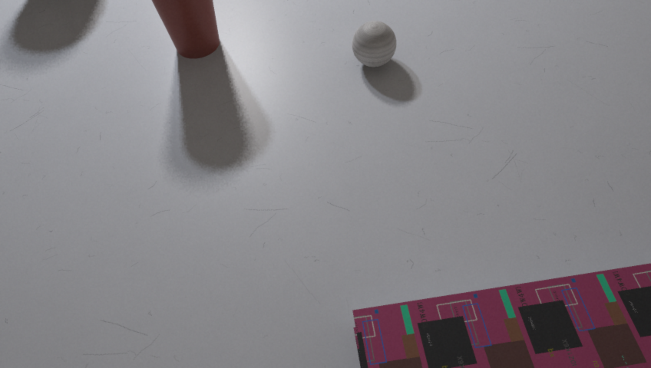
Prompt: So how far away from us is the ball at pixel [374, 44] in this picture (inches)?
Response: 19.0

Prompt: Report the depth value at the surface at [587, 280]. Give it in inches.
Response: 13.4

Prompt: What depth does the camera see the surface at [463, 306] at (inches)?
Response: 13.2

